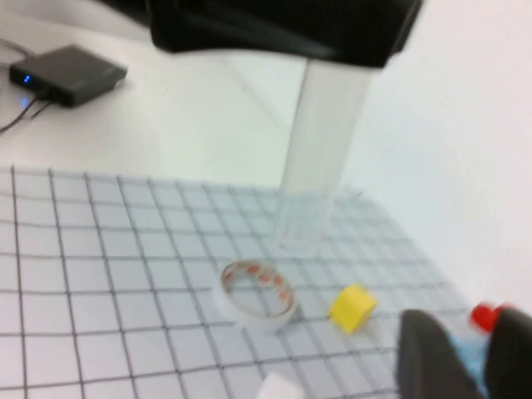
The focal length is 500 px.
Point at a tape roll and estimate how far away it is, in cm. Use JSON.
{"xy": [255, 293], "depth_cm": 54.7}
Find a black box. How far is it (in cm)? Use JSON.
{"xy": [70, 73], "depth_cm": 77.7}
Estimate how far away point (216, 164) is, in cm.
75.6
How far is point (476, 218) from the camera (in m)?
0.69
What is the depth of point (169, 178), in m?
0.68
